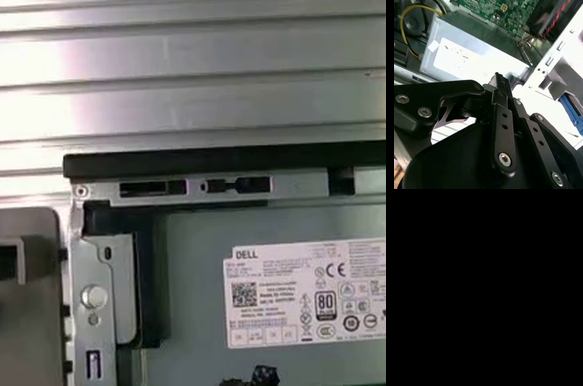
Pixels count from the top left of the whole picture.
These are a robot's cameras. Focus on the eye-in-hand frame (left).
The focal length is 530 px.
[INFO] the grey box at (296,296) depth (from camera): 22.1 cm
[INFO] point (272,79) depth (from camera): 38.1 cm
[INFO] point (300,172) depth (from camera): 21.3 cm
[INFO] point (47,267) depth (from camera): 37.3 cm
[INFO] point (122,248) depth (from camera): 21.1 cm
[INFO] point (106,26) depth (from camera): 38.3 cm
